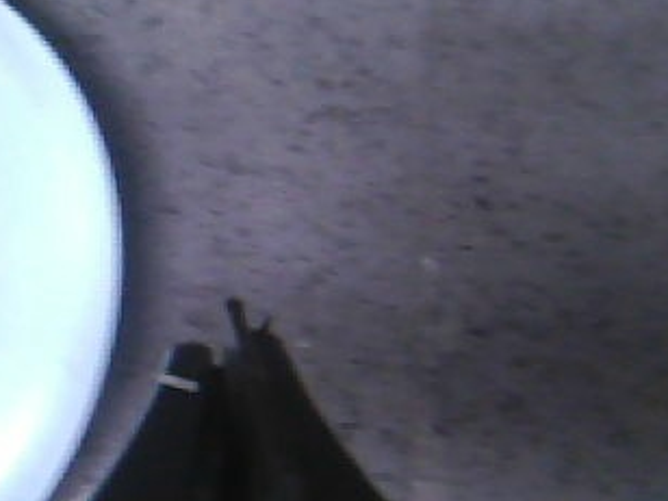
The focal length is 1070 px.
Determine whether pixel (395, 415) or pixel (126, 493) is closer to the camera.
Pixel (126, 493).
I need to know: is pixel (98, 170) over 50 cm from the camera?
Nope.
What's the range from the camera to pixel (636, 371)? No need to be exact.
26 cm.
What's the depth of pixel (191, 330) in this frame? No need to be exact.
27 cm.
How far away from the viewer does pixel (276, 209) sit? No need to be exact.
27 cm.
What's the length of the vector from pixel (395, 415) to pixel (98, 170)? No need to be exact.
9 cm.
